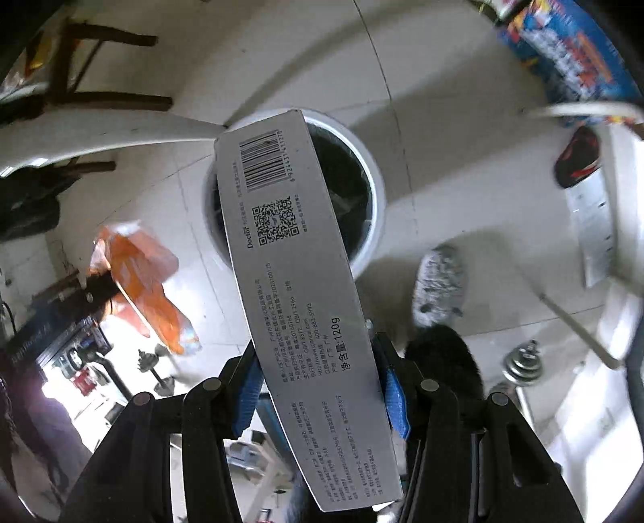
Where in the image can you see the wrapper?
(141, 274)

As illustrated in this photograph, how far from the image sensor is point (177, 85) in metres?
0.479

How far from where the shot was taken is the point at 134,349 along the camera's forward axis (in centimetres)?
107.5

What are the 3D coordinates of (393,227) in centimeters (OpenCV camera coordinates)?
(15.8, -9.8, 51.9)

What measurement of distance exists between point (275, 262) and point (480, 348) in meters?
0.705

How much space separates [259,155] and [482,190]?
0.519m

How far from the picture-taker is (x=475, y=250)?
1.602 ft

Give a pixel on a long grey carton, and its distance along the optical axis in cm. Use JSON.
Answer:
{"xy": [293, 250], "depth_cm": 9.8}

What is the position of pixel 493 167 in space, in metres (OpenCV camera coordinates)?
(0.374, -0.230, 0.406)

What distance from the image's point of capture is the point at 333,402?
0.093m

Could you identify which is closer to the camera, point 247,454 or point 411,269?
point 411,269

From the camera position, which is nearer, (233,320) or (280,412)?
(280,412)

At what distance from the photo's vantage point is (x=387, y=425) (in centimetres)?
9.2

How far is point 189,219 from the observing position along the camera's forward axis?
63.8cm

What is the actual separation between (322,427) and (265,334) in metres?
0.048

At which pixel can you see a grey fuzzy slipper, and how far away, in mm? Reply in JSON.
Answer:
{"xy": [440, 285], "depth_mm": 481}

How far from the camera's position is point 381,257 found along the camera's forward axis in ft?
1.809

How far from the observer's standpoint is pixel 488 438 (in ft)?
0.158

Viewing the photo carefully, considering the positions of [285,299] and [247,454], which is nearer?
[285,299]

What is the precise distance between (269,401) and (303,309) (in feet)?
2.554
